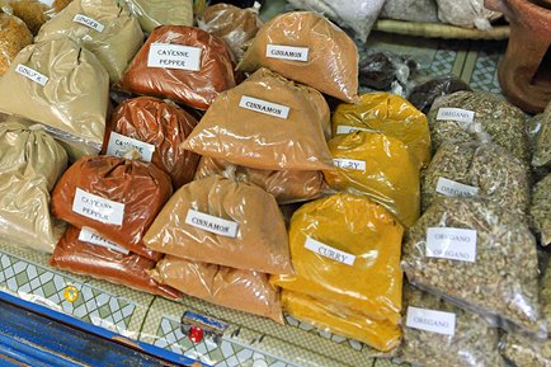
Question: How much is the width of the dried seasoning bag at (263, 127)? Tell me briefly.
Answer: The width of the dried seasoning bag at (263, 127) is 0.120 m.

